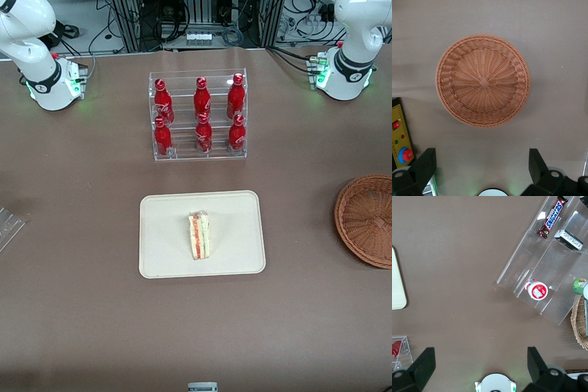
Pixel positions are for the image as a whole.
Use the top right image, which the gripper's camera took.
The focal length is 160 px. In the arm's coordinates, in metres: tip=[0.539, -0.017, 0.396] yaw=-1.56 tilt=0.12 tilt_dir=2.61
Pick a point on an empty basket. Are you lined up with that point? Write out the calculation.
Empty basket: at (483, 81)
Where the gripper would land: (498, 84)
Offset right in the image ≈ -0.051 m
Offset up in the image ≈ 0.013 m
Image right, in the arm's axes = (cos(yaw), sin(yaw)) = (cos(-1.56), sin(-1.56)) = (0.011, -1.000)
Image up, in the arm's axes = (-sin(yaw), cos(yaw)) = (1.000, 0.011)
Move = offset right × image right + offset up × image up = -0.051 × (0.011, -1.000) + 0.013 × (1.000, 0.011) = (0.012, 0.051) m
Target = tip + move = (0.539, -0.017) + (0.012, 0.051) = (0.551, 0.034) m
Length of the move = √(0.012² + 0.051²) = 0.052 m
Lined up (within 0.02 m)? 0.052 ≥ 0.02, so no
